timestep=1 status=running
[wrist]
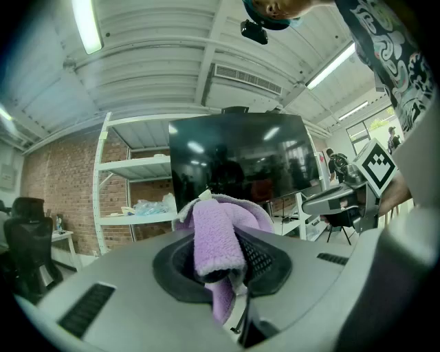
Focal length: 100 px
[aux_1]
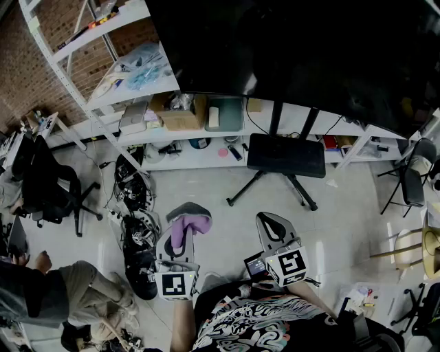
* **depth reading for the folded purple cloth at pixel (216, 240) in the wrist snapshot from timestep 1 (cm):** 6.7
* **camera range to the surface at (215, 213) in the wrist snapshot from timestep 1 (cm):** 8.8
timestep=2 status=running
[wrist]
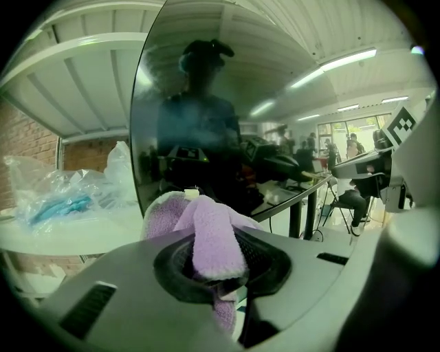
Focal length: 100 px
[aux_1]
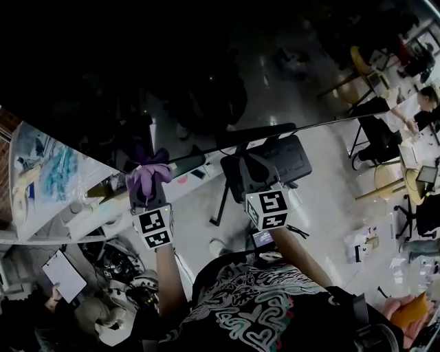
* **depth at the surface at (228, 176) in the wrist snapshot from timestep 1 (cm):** 68.5
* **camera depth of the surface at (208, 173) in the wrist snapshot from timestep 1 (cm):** 67.9
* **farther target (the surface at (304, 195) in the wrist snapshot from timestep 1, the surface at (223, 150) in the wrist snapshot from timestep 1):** surface at (304, 195) in the wrist snapshot from timestep 1
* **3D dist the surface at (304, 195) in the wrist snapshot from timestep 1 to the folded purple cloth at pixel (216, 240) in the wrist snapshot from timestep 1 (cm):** 210.6
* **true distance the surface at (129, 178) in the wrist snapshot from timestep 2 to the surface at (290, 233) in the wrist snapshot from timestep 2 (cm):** 65.2
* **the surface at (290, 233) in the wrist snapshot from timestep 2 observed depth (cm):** 40.0
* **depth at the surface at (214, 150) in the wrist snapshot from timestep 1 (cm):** 69.6
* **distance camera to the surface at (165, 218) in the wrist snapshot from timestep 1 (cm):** 65.3
